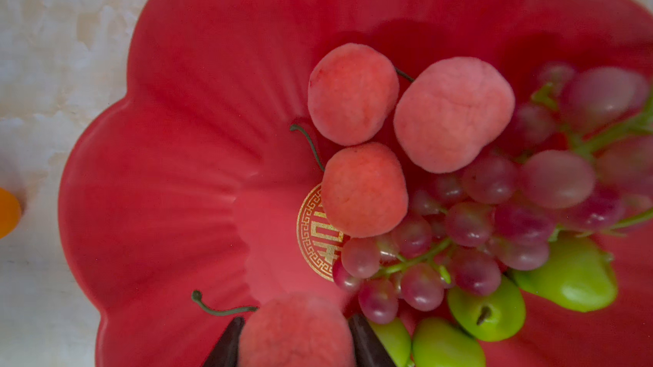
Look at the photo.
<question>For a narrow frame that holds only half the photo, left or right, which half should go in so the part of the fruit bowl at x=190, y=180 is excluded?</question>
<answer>Right</answer>
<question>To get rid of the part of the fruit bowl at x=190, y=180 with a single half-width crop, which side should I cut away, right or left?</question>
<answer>Left</answer>
